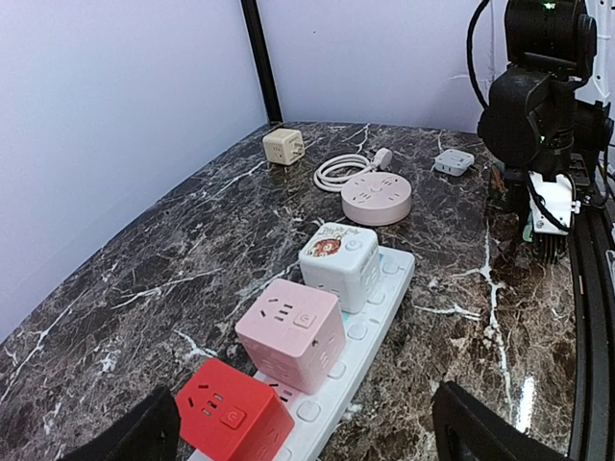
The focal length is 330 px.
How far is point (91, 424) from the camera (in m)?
0.258
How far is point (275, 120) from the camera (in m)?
0.946
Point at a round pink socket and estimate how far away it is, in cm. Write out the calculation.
Pixel: (377, 197)
Edges: (342, 202), (410, 196)
Apparent size = √((410 − 342)² + (202 − 196)²) = 68 px
True size ≈ 9.3 cm
Distance from the camera = focal length × true size / apparent size = 330 × 9.3 / 68 = 45.1 cm
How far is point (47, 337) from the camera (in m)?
0.366
